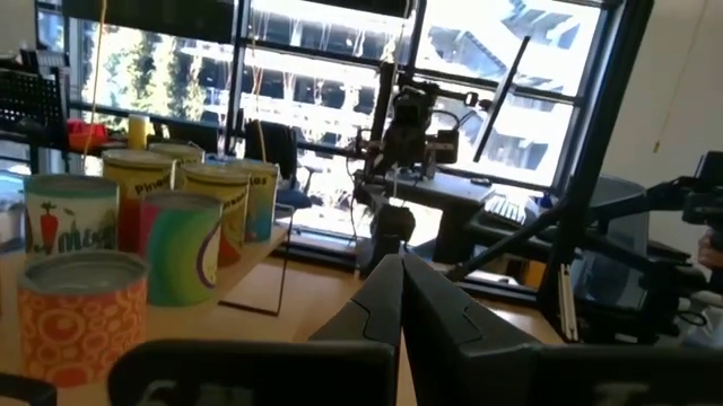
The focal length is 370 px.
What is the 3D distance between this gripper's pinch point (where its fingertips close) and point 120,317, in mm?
191

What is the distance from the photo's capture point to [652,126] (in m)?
2.460

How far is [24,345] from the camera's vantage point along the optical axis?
0.202 metres

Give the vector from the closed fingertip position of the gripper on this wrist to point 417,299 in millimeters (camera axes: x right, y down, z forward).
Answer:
(2, 2, -28)

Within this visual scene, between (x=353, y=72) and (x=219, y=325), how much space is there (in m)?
2.894

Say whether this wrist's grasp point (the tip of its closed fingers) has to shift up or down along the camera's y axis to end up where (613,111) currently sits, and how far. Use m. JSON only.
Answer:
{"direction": "up", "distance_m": 0.197}

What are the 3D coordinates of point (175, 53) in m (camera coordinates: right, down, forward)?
(-1.546, -1.252, 2.966)

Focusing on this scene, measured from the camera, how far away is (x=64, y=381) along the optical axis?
0.204 meters

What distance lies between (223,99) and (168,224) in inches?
121.63

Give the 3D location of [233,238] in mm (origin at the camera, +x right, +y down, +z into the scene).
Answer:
(-139, 34, 386)

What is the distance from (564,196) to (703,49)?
2600 mm

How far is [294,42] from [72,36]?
5.604ft

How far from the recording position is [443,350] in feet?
0.214

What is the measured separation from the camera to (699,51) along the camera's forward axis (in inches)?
92.34

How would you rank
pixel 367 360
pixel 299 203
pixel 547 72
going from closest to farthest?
pixel 367 360
pixel 299 203
pixel 547 72

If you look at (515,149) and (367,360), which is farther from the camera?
(515,149)

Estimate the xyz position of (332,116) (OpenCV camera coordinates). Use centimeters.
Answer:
(-27.8, -77.9, 318.1)

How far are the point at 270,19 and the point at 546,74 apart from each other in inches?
94.20

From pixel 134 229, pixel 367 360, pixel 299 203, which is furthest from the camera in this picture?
pixel 299 203

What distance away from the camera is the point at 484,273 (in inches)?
35.80

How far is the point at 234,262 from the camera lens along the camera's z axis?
15.66 inches

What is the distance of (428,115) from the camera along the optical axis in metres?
0.700

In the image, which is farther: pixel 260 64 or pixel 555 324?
pixel 260 64

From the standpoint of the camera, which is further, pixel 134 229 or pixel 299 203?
pixel 299 203

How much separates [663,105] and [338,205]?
2509 millimetres

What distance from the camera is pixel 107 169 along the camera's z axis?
359 millimetres

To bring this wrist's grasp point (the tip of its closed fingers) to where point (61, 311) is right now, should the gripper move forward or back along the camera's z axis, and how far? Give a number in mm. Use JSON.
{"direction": "forward", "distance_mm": 86}
